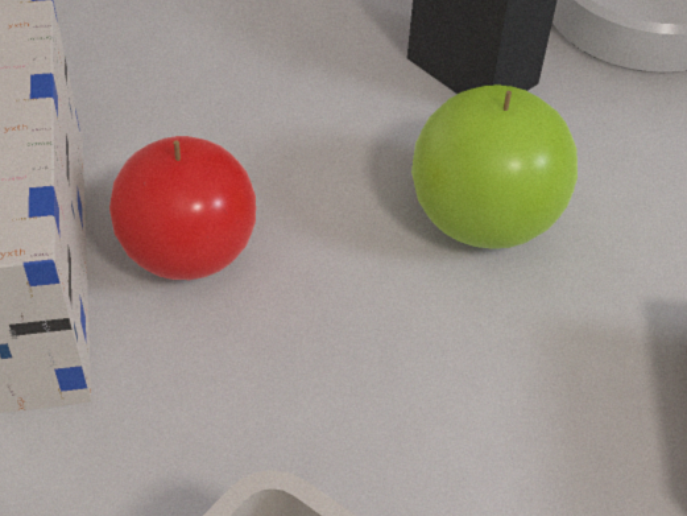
(1) For this image, determine the depth of the box at (17, 207). Round it. Tell me briefly.
Solution: Around 42 centimetres.
(2) Is the surface at (277, 137) at less than 90 centimetres from the camera? Answer yes or no.
Solution: Yes
(3) Which is at a greater distance from the camera, the surface at (306, 366) or the surface at (83, 124)? Tell me briefly.
Solution: The surface at (83, 124), by depth.
(4) Please report the distance between the lens and the surface at (507, 20). Round it. Answer in a sentence.
Solution: The surface at (507, 20) sits about 57 centimetres away.
(5) depth from camera for the surface at (450, 280)
Round it. Answer in a sentence.
Solution: The depth is 53 centimetres.
(6) distance from camera to the surface at (41, 19)? Round it. Tell me briefly.
Solution: Depth: 51 centimetres.
(7) I'd like the distance from the camera to the surface at (566, 194). Round it. Tell me briefly.
Solution: Close to 52 centimetres.
